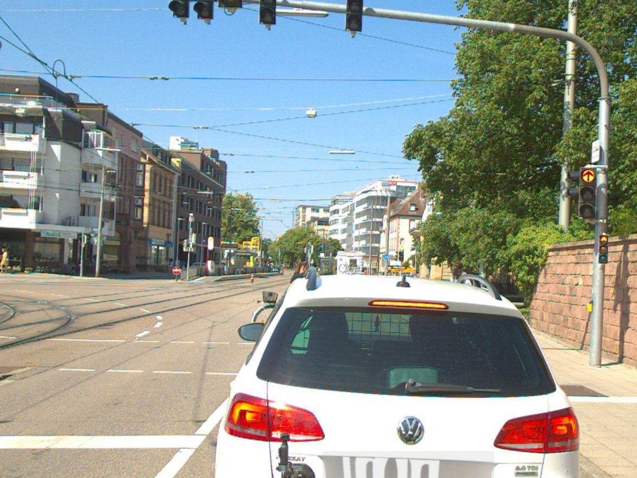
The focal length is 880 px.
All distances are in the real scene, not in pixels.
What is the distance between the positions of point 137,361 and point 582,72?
2045cm

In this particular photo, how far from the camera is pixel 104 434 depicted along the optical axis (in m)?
7.76

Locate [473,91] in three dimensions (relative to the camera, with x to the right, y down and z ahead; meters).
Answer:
(4.80, -4.34, 27.12)

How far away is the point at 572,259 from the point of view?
18784 millimetres

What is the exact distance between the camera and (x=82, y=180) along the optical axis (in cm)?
7705

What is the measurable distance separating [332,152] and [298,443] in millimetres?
55015

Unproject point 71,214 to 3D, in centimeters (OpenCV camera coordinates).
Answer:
(-2046, -190, 7459)

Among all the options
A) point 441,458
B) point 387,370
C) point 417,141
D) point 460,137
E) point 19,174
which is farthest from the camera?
point 19,174

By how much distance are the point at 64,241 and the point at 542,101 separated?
55.6m

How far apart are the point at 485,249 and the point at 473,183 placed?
10.2m

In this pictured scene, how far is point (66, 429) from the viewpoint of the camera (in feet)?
26.1

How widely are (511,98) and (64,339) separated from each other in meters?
14.0

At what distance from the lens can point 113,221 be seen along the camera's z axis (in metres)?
81.1

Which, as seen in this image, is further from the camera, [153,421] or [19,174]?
[19,174]

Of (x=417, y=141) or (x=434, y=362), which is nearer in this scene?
(x=434, y=362)

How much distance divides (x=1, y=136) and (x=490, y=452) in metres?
73.3

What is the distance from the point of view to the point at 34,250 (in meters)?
71.6

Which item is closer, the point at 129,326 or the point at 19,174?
the point at 129,326

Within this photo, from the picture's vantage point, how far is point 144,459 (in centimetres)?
678

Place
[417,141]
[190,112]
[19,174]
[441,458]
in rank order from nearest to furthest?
[441,458] → [417,141] → [190,112] → [19,174]

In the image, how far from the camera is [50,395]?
9863 millimetres

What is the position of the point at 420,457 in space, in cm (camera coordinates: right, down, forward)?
(41, 84, 350)

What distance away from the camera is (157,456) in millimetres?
6869
